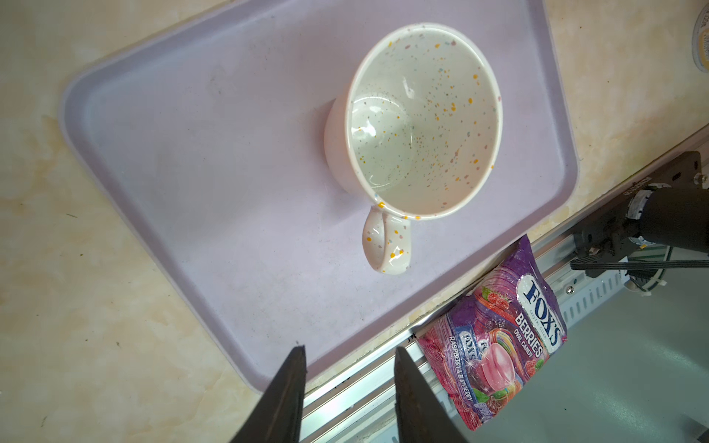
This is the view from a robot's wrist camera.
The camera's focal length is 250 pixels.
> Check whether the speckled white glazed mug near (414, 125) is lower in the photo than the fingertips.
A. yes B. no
B
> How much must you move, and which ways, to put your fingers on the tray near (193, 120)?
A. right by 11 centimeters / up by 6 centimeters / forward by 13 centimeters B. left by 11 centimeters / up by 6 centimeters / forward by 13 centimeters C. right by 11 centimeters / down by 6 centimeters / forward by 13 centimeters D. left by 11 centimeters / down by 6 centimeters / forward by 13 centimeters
B
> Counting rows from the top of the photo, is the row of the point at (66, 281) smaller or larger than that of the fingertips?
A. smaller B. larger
A
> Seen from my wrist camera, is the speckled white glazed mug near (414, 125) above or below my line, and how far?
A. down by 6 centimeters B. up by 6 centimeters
B
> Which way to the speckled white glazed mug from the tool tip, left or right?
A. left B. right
B
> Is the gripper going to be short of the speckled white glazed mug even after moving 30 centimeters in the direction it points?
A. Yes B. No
B
